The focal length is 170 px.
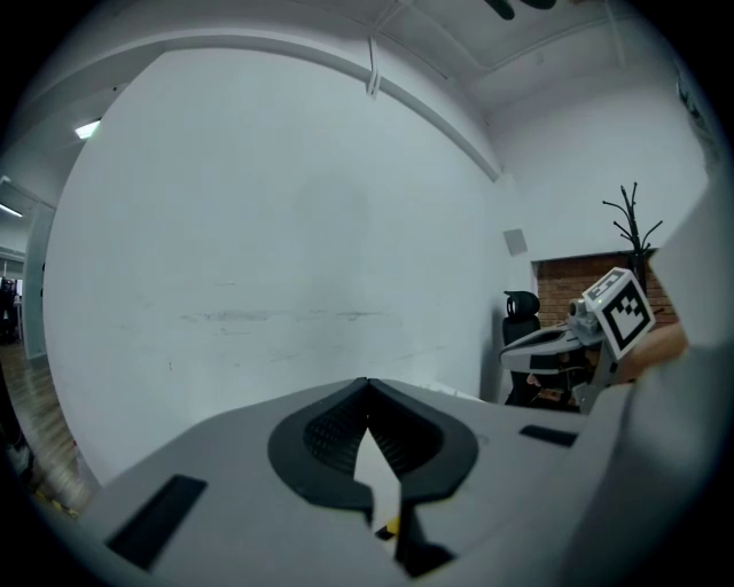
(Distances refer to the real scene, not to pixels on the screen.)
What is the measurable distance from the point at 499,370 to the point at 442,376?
787mm

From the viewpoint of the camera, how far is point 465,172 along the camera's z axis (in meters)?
0.883

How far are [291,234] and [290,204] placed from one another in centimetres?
8.2

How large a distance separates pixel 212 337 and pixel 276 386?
0.188m

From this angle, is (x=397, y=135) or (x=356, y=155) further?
(x=397, y=135)

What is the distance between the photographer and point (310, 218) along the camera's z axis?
0.420 metres

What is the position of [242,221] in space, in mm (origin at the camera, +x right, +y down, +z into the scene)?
(-293, -167, 337)

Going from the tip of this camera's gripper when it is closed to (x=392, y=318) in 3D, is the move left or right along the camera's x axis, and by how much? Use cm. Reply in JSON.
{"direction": "right", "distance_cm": 7.1}

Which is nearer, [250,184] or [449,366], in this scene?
[250,184]

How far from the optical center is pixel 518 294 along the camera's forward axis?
822 millimetres

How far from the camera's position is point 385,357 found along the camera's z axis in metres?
0.523

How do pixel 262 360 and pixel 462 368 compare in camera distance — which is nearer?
pixel 262 360

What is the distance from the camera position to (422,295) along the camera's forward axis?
613 millimetres

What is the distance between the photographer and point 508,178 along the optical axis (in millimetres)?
1160

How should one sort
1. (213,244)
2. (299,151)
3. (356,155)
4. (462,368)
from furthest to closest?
1. (462,368)
2. (356,155)
3. (299,151)
4. (213,244)

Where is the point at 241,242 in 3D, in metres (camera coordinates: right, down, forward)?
(-0.289, -0.116, 0.338)

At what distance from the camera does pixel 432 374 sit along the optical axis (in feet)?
2.085

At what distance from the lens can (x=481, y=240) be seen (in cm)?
89.9

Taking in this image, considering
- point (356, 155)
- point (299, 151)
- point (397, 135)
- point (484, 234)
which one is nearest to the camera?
point (299, 151)

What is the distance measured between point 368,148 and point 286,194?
367mm

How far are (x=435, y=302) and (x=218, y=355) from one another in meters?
0.695

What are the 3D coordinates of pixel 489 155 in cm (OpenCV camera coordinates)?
(105.6, -120.4, 108.6)

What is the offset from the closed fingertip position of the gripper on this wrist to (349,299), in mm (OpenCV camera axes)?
(-59, -35, 359)

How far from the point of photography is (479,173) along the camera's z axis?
40.39 inches

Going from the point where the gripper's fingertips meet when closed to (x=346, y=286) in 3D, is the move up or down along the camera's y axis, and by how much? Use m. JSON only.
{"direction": "up", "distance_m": 0.072}

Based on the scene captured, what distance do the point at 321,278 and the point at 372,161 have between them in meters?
0.456

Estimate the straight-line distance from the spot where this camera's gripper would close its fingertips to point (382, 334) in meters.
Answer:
0.418
